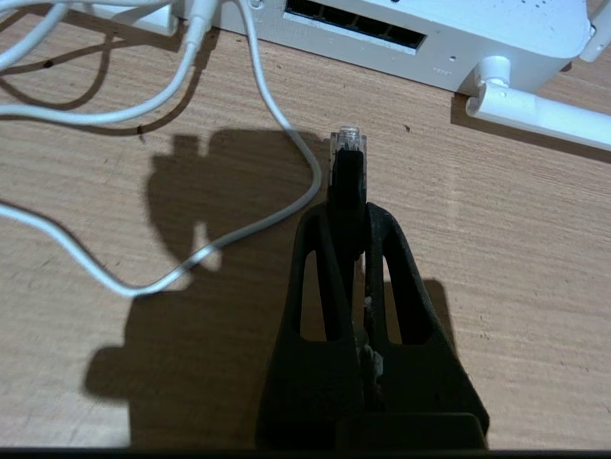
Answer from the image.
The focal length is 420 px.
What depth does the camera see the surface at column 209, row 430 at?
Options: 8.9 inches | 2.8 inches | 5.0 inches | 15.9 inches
5.0 inches
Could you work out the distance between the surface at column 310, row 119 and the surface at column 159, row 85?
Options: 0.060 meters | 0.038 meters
0.060 meters
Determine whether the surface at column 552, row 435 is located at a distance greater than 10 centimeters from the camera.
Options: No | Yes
Yes
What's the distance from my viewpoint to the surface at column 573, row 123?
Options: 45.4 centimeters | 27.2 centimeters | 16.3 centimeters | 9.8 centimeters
16.3 centimeters
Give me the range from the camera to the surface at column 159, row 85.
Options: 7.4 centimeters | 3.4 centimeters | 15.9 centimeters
15.9 centimeters
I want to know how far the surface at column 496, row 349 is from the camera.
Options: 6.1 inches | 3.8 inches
6.1 inches
